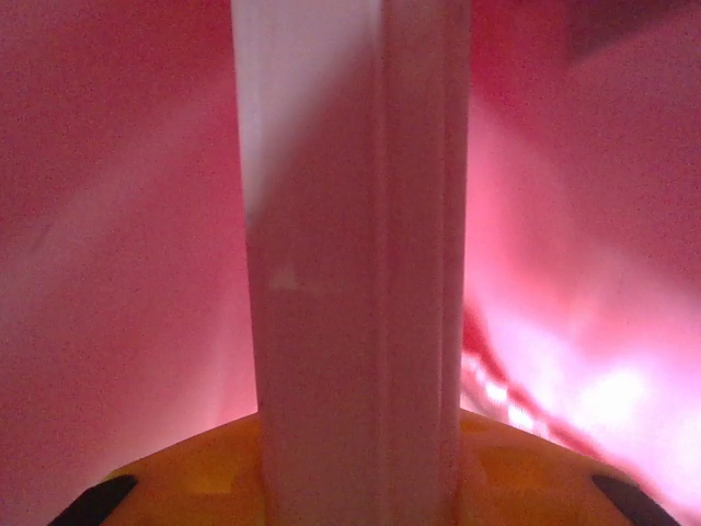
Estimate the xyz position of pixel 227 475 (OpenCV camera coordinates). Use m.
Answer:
(-0.018, 0.031, 0.065)

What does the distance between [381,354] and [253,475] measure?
27 mm

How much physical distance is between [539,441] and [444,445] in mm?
19

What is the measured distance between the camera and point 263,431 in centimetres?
6.4

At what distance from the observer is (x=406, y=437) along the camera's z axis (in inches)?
2.44

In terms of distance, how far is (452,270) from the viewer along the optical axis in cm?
6.3

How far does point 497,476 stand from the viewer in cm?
6.3

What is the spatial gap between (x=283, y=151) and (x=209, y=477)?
1.90 inches

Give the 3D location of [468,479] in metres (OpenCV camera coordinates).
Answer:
(0.017, 0.031, 0.062)

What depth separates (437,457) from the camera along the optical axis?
0.07 metres

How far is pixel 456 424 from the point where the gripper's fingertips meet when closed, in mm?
31

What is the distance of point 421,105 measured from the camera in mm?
56

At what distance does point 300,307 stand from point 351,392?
0.046ft

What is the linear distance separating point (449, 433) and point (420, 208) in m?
0.03

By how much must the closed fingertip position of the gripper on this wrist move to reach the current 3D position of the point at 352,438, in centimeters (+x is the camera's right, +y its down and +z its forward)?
(-0.2, -1.0, -3.2)

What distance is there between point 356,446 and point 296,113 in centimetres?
4.6

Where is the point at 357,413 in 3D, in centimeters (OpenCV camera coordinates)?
(0.1, 2.1, 6.1)

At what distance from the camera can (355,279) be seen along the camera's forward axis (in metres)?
0.06

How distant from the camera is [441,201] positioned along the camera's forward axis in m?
0.06

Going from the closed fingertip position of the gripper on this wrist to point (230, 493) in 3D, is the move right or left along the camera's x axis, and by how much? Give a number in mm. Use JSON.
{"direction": "left", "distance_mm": 18}

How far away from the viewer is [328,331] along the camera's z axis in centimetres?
6.0
